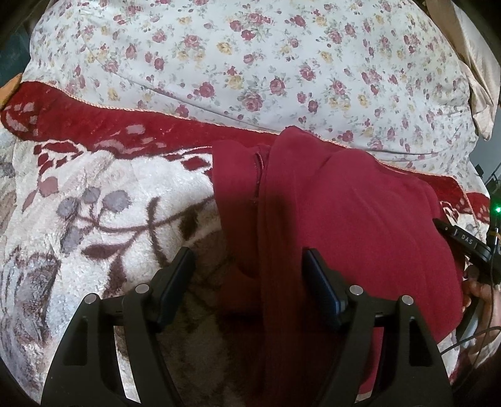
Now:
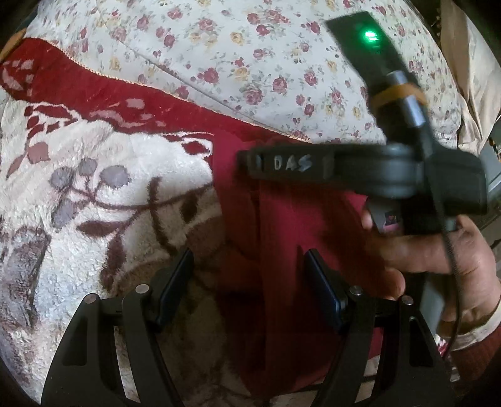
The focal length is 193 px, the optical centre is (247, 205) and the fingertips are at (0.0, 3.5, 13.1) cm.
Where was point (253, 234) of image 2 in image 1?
[255, 245]
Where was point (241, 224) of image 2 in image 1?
[243, 236]
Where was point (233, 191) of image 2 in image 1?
[233, 200]
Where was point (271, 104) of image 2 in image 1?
[272, 107]
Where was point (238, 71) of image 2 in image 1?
[232, 80]
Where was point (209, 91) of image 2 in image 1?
[208, 105]
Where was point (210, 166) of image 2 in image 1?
[210, 179]
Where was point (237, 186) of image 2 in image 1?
[237, 193]
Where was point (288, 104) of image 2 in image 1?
[290, 104]
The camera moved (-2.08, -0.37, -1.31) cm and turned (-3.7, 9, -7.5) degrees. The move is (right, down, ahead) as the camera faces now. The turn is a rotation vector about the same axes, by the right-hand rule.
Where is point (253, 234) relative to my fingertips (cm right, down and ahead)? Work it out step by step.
In image 1: (255, 245)
Lens distortion: small
Corrected for the turn = (255, 245) rotated by (3.7, -9, 7.5) degrees = (220, 231)
Disparity in x = 220 - 253 = -33 px
Pixels from centre = 220 - 247 = -27 px
Depth = (focal length * move right - pixels from centre * move ahead) / disparity = (193 * (-2.08) - (-27) * (-1.31)) / (-33) = (-401.44 - 35.37) / (-33) = -436.81 / (-33) = 13.2 cm
Right of the camera = (x - centre x) * depth / focal length = (253 - 247) * 13.2 / 193 = 0.4 cm
Down from the camera = (y - centre y) * depth / focal length = (234 - 205) * 13.2 / 193 = 2.0 cm
Offset = (right, down, depth) - fingertips = (0.4, 2.0, 13.2) - (0.0, 3.5, 13.1) = (0.4, -1.5, 0.1) cm
Is that point where the fingertips would close? maybe
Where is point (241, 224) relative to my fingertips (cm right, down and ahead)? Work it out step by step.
In image 1: (243, 236)
Lens distortion: small
Corrected for the turn = (243, 236) rotated by (3.7, -9, 7.5) degrees = (209, 221)
Disparity in x = 209 - 241 = -32 px
Pixels from centre = 209 - 247 = -38 px
Depth = (focal length * move right - pixels from centre * move ahead) / disparity = (193 * (-2.08) - (-38) * (-1.31)) / (-32) = (-401.44 - 49.78) / (-32) = -451.22 / (-32) = 14.1 cm
Right of the camera = (x - centre x) * depth / focal length = (241 - 247) * 14.1 / 193 = -0.4 cm
Down from the camera = (y - centre y) * depth / focal length = (224 - 205) * 14.1 / 193 = 1.4 cm
Offset = (right, down, depth) - fingertips = (-0.4, 1.4, 14.1) - (0.0, 3.5, 13.1) = (-0.4, -2.1, 1.0) cm
Is that point where the fingertips would close? no
